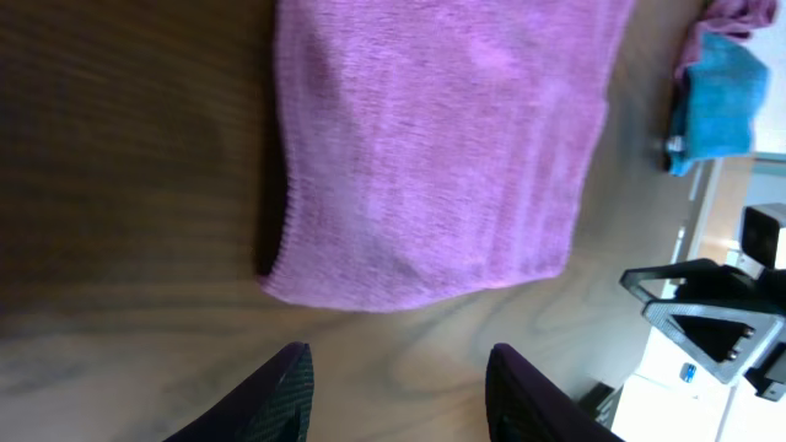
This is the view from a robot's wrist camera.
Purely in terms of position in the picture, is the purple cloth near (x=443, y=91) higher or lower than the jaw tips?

The purple cloth near (x=443, y=91) is higher in the picture.

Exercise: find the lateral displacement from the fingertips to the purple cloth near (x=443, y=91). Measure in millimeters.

To line the gripper up with the purple cloth near (x=443, y=91), it needs to move 24 mm right.

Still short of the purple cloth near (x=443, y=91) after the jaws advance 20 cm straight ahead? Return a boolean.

false

